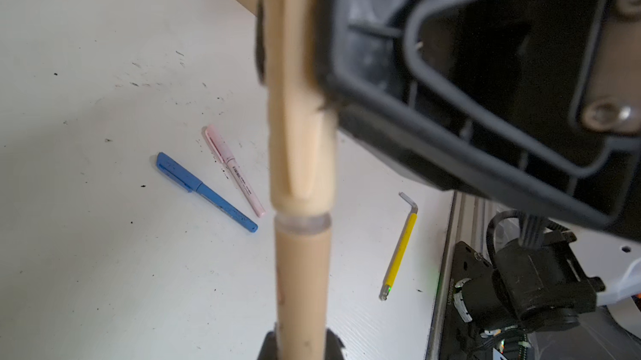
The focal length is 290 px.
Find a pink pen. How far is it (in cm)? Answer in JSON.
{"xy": [217, 143], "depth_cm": 37.4}
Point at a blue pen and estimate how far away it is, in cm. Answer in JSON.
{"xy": [185, 179], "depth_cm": 32.6}
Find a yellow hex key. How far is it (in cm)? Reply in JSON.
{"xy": [406, 240], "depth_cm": 42.2}
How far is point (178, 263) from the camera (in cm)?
28.4
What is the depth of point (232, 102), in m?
0.435
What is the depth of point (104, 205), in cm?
28.4
